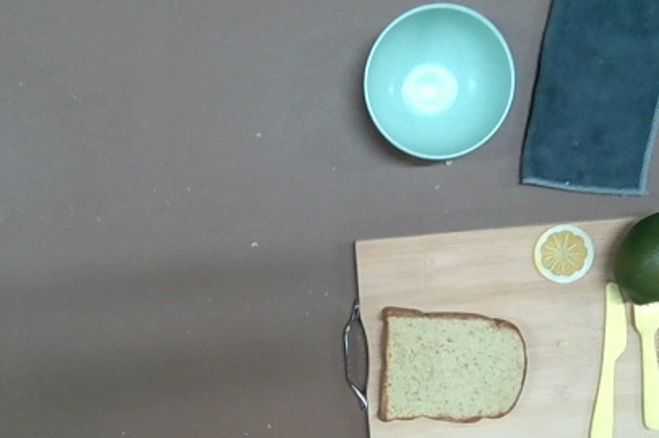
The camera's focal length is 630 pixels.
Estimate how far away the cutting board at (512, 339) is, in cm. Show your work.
Physical size ≈ 23.6 cm
Edges: (369, 351), (602, 333)
Size in the image = √((602 − 369)² + (351 − 333)²) = 234 px
Depth = focal length × physical size ÷ size in the image = 630 × 23.6 ÷ 234 = 63.5 cm
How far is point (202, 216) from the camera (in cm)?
62.9
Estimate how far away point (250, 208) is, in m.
0.627
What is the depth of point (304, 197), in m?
0.625
